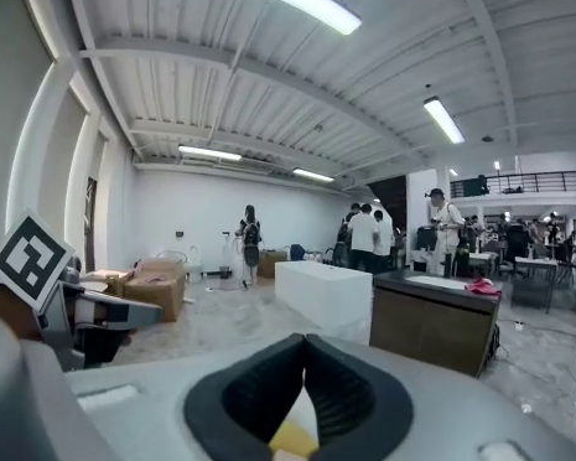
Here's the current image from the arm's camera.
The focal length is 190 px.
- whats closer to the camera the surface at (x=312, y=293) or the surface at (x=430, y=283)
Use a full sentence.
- Between the surface at (x=430, y=283) and the surface at (x=312, y=293), the nearer to the camera turns out to be the surface at (x=430, y=283).
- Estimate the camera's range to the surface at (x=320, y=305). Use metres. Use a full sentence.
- The estimated depth of the surface at (x=320, y=305) from the camera is 1.93 m.
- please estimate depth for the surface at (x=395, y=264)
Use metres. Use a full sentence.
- Relative to the camera, the surface at (x=395, y=264) sits at a depth of 4.06 m.
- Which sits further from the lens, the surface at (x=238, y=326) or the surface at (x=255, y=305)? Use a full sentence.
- Checking the surface at (x=255, y=305) against the surface at (x=238, y=326), the farther from the camera turns out to be the surface at (x=255, y=305).
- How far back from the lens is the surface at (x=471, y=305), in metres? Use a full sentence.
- From where the picture was taken, the surface at (x=471, y=305) is about 0.63 m away.
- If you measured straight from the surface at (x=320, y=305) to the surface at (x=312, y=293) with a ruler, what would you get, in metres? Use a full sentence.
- Measured point to point, the surface at (x=320, y=305) and the surface at (x=312, y=293) are 0.19 m apart.
